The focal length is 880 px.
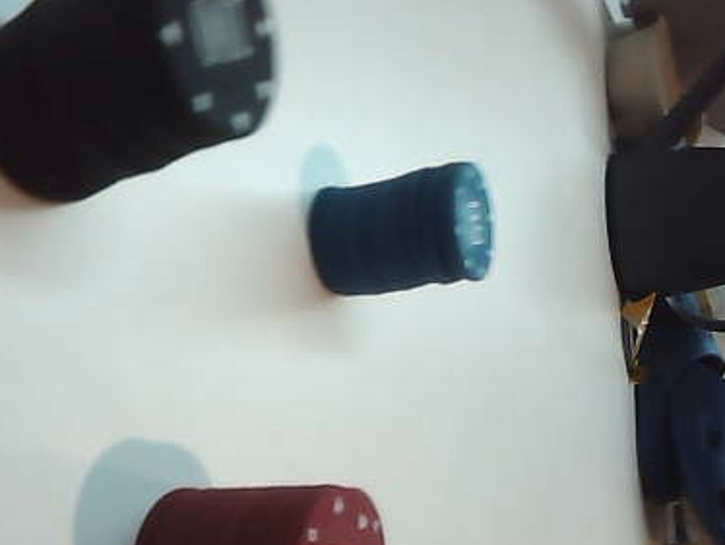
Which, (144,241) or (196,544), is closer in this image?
(196,544)

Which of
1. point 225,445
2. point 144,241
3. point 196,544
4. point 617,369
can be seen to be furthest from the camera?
point 617,369

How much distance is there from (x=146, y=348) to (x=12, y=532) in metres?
0.058

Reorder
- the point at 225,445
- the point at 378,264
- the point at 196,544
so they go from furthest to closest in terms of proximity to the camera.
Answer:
the point at 378,264, the point at 225,445, the point at 196,544

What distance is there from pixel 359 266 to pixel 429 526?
0.140m

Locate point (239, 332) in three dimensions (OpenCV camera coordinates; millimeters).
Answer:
(-36, 18, 258)

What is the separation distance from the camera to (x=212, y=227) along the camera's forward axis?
25.0 centimetres

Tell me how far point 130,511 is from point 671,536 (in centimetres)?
91.3

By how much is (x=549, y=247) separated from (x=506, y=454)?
184 mm

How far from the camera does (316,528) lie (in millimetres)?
183

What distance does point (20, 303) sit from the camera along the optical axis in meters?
0.183

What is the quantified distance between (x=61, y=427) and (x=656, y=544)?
85.4 centimetres

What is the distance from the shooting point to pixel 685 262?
2.702ft

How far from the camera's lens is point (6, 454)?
176 millimetres

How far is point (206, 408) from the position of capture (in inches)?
9.41

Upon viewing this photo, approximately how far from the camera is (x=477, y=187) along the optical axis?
294 millimetres

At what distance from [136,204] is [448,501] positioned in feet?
0.778

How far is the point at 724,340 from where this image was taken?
101.8 cm

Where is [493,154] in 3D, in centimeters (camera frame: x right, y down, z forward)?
(7.4, -6.7, 51.0)

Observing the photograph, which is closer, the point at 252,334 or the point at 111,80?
the point at 111,80

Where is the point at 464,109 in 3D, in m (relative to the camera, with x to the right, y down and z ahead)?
(0.053, -0.084, 0.467)

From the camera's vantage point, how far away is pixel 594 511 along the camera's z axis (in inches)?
26.18

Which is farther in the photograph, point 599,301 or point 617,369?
point 617,369
